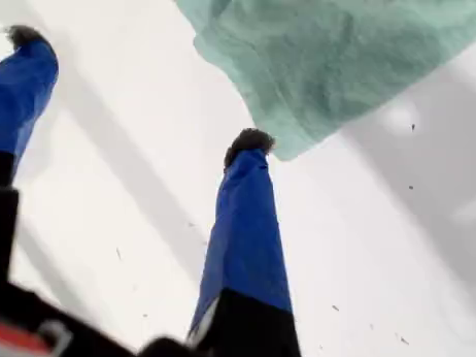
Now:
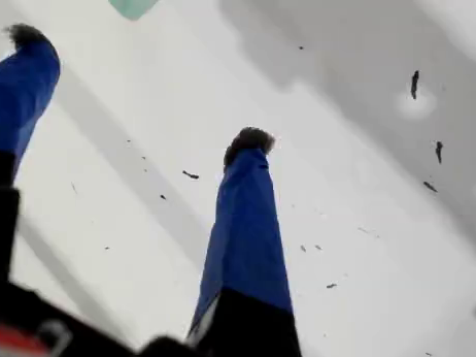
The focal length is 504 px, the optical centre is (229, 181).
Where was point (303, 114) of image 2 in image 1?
[386, 235]
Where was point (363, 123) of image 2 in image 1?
[448, 256]
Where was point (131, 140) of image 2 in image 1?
[192, 218]
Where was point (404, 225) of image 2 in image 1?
[473, 349]
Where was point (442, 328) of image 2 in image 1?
out of view
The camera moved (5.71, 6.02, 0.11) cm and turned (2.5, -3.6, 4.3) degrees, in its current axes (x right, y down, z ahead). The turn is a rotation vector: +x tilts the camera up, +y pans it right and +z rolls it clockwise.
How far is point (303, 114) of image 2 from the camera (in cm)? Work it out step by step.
Same point in image 1: (386, 235)
Lens distortion: small
Corrected for the turn = (386, 235) rotated by (-2.5, 3.6, -4.3) degrees = (427, 245)
Parallax in y = 245 - 114 = 131 px
Pixels from centre = 245 - 181 = 64 px
Depth = (focal length × move down - pixels from centre × move ahead) / parallax = (504 × 6.02 - 64 × 0.11) / 131 = (3034.08 - 7.04) / 131 = 3027.04 / 131 = 23.1 cm
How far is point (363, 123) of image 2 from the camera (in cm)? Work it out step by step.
Same point in image 1: (448, 256)
Lens distortion: small
Corrected for the turn = (448, 256) rotated by (-2.5, 3.6, -4.3) degrees = (495, 263)
Parallax in y = 263 - 123 = 140 px
Pixels from centre = 263 - 181 = 82 px
Depth = (focal length × move down - pixels from centre × move ahead) / parallax = (504 × 6.02 - 82 × 0.11) / 140 = (3034.08 - 9.02) / 140 = 3025.06 / 140 = 21.6 cm
